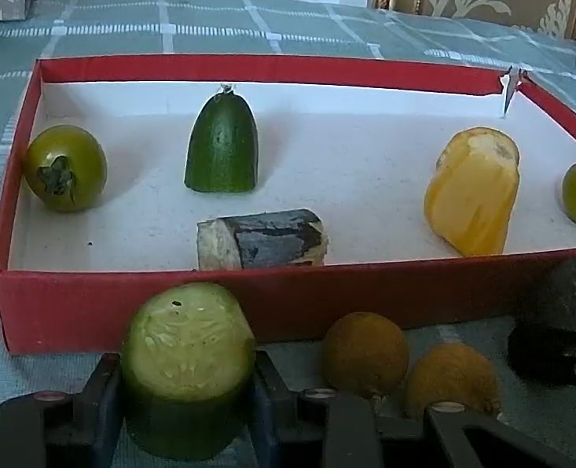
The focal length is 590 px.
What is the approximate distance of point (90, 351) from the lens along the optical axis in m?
0.17

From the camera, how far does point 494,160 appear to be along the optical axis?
0.754 feet

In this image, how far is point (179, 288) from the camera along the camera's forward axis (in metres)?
0.15

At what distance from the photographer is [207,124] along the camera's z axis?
0.25 m

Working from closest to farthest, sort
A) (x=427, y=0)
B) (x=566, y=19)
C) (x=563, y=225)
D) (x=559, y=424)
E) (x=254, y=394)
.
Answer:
(x=254, y=394)
(x=559, y=424)
(x=563, y=225)
(x=427, y=0)
(x=566, y=19)

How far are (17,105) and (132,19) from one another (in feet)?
0.69

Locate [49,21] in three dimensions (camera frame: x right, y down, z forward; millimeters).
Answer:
(-198, -182, 448)

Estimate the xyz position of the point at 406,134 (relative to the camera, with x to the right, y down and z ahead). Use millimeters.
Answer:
(73, -59, 348)

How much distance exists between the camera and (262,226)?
0.18 meters

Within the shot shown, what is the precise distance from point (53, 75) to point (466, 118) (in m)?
0.27

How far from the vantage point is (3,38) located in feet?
1.37

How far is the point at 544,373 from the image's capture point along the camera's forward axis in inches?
7.25

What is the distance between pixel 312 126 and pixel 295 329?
174 millimetres

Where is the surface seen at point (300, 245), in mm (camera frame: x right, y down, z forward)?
(4, 3, 183)

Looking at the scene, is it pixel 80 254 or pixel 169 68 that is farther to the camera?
pixel 169 68

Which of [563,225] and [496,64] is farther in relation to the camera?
[496,64]

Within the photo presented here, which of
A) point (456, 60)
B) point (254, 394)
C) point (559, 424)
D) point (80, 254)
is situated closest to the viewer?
point (254, 394)

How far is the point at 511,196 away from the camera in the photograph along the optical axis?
23.2 centimetres

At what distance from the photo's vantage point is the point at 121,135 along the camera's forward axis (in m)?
0.30

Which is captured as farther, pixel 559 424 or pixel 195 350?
pixel 559 424

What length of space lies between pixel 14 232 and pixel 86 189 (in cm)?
3.8

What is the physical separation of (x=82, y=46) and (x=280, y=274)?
1.083ft

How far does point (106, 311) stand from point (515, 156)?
174 millimetres
